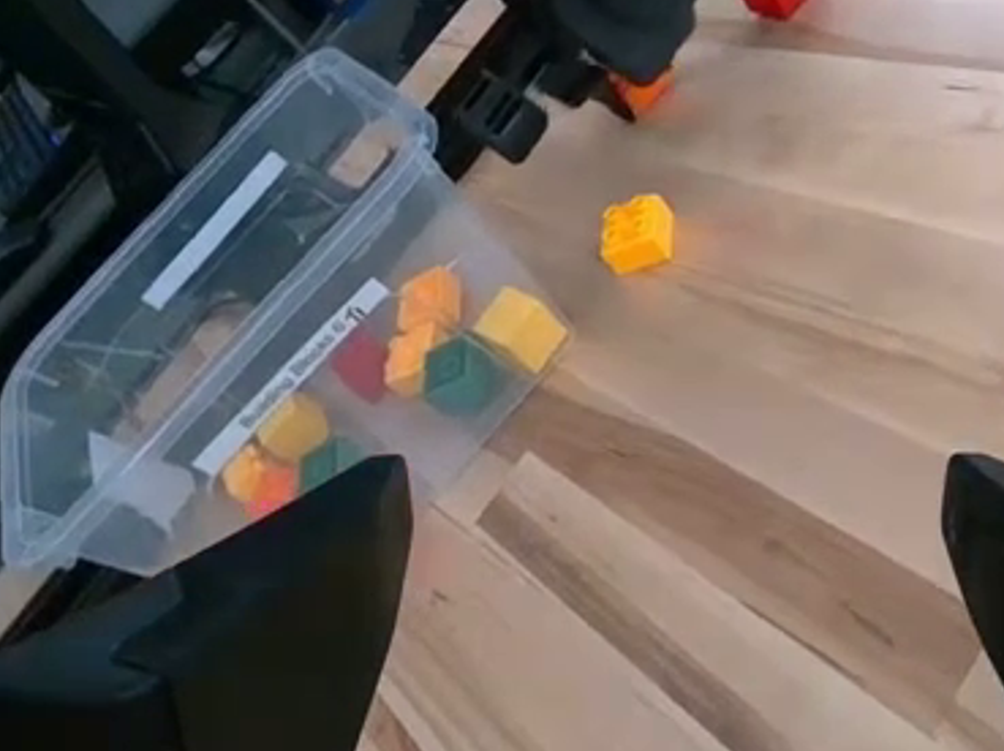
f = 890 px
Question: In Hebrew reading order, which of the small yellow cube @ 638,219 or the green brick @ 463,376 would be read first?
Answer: The small yellow cube.

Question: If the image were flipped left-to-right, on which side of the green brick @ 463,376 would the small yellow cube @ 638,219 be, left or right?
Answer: Left.

